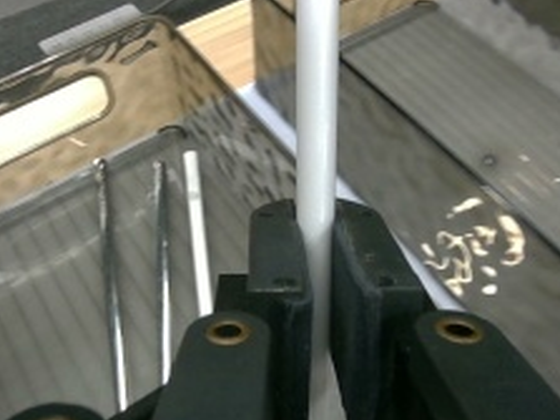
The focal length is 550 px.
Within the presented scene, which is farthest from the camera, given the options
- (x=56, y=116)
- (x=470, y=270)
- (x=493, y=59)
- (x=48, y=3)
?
(x=48, y=3)

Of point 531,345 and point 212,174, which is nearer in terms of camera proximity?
point 531,345

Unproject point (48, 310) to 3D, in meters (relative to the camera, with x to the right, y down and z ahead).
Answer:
(-0.108, 0.047, 0.252)

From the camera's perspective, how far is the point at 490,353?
66mm

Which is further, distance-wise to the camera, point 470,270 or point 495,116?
point 495,116

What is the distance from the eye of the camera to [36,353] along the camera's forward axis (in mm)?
241

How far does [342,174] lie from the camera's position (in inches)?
11.50

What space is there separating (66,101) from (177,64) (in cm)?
5.7

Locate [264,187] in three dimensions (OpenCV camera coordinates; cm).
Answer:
(-0.7, -1.0, 24.9)

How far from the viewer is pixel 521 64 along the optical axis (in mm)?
347

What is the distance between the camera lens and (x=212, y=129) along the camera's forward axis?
273 millimetres

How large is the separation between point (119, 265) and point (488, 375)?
228 mm

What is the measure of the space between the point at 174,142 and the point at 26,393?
14.8 centimetres

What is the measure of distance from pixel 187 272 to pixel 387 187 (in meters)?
0.105

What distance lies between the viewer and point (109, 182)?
29.3 cm

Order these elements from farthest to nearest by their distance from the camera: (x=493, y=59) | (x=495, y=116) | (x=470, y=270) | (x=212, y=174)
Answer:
(x=493, y=59)
(x=495, y=116)
(x=212, y=174)
(x=470, y=270)

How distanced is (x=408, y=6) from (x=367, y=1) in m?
0.043

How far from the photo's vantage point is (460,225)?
22.7 centimetres

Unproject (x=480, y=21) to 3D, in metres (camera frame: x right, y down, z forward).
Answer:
(0.131, -0.124, 0.359)

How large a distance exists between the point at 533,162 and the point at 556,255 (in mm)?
132

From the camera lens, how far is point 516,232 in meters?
0.201

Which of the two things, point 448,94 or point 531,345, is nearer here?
point 531,345

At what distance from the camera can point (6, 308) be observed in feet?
0.826
